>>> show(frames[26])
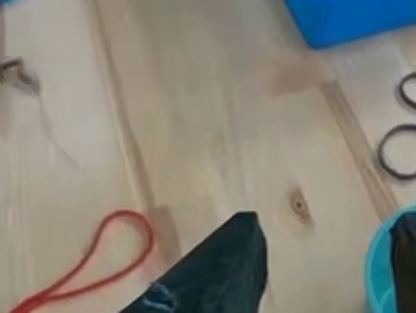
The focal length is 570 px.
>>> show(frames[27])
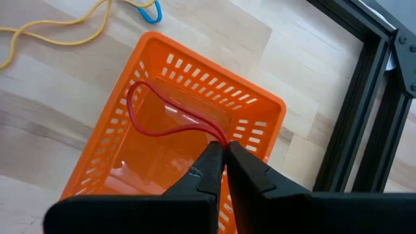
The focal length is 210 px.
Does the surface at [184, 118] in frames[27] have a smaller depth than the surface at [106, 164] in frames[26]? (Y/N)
Y
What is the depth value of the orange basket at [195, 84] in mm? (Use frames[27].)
177mm
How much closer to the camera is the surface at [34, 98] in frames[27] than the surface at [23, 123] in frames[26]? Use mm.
155mm
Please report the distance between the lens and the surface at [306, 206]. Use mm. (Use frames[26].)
279mm
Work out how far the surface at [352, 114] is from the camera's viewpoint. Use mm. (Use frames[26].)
305mm
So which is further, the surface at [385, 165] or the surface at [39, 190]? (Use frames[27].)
the surface at [385, 165]
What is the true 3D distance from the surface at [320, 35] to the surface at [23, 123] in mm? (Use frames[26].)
167mm
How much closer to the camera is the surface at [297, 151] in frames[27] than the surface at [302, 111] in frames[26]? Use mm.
82mm
